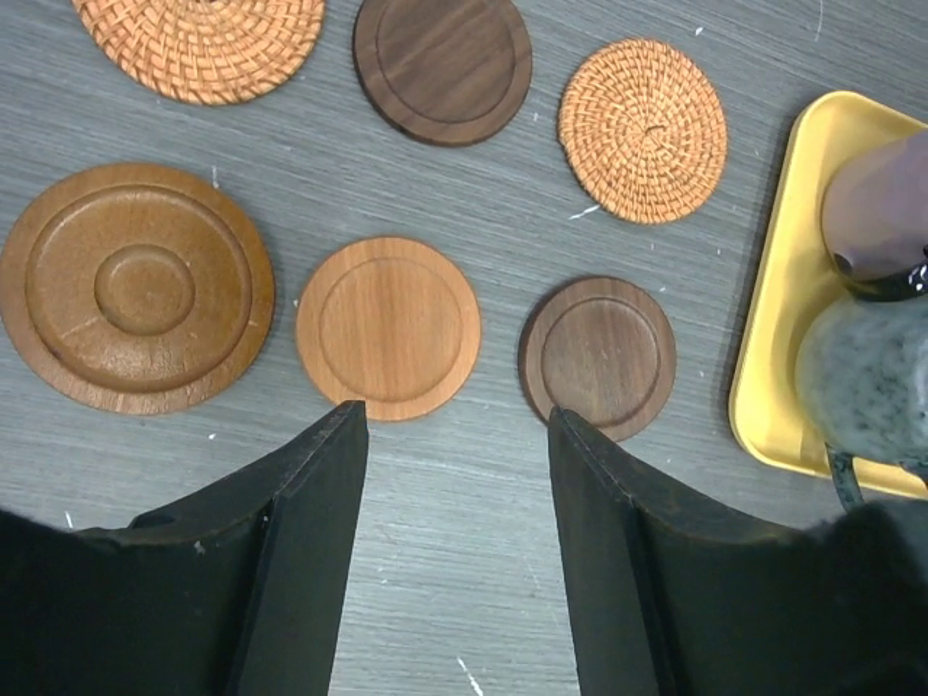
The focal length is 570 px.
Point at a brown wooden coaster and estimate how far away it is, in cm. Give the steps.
Position in the image: (137, 276)
Edge pixels: (137, 164), (137, 413)
Size in pixels = 413 - 164 = 249 px
Real size ≈ 10.8 cm
Distance = focal length * real size / size in pixels = 570 * 10.8 / 249 = 24.7 cm
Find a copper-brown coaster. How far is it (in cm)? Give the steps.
Position in the image: (643, 134)
Edge pixels: (603, 50), (685, 213)
Size in pixels = sqrt((685 - 603)^2 + (213 - 50)^2) = 182 px
Real size ≈ 9.7 cm
Distance = focal length * real size / size in pixels = 570 * 9.7 / 182 = 30.4 cm
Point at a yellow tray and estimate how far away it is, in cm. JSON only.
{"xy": [843, 123], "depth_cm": 33.7}
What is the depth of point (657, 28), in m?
0.31
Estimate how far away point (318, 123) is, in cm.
27.1
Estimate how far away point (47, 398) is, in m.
0.25
